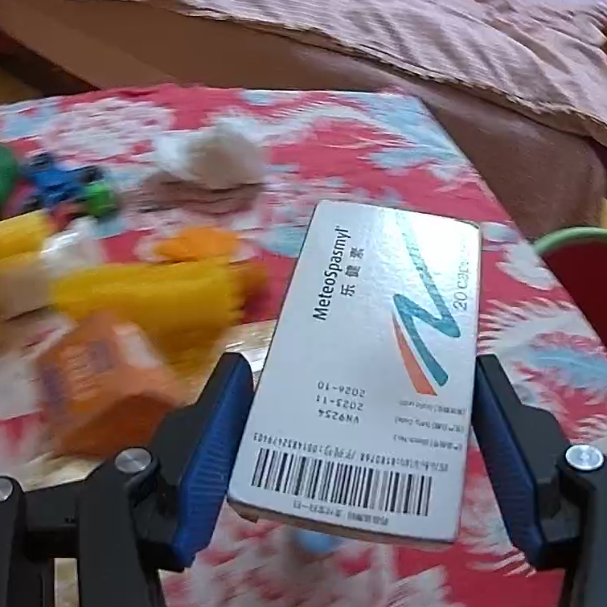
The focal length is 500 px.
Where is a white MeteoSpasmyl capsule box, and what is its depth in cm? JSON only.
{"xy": [354, 444], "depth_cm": 9.5}
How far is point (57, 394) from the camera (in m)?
0.164
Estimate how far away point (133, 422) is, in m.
0.168
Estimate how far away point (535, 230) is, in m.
0.831
